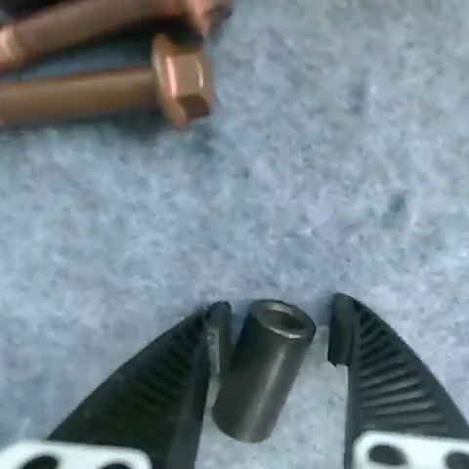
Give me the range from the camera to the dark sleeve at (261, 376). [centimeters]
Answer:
10.6 centimeters.
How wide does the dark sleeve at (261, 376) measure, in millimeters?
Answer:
17 millimeters.
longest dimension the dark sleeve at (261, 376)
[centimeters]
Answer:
3.5 centimeters.
